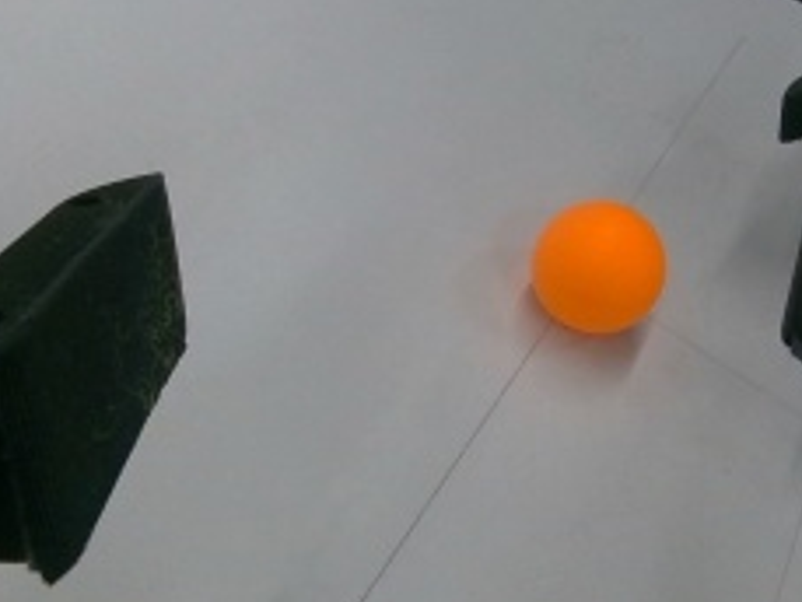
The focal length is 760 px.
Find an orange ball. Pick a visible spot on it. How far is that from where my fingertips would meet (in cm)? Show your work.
Where the fingertips would meet: pixel (470, 251), depth: about 10.8 cm
Orange ball: pixel (600, 246), depth: about 21.5 cm
Ahead = object depth - fingertip depth = 21.5 - 10.8 = 10.7 cm
Right of the fingertips: about 4.1 cm
Down from the fingertips: about -0.6 cm
Total distance = sqrt(ahead^2 + right^2 + down^2) = sqrt(10.7^2 + 4.1^2 + (-0.6)^2) = 11.5 cm
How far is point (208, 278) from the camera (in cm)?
22.2
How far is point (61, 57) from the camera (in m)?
0.259
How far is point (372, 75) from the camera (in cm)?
29.1
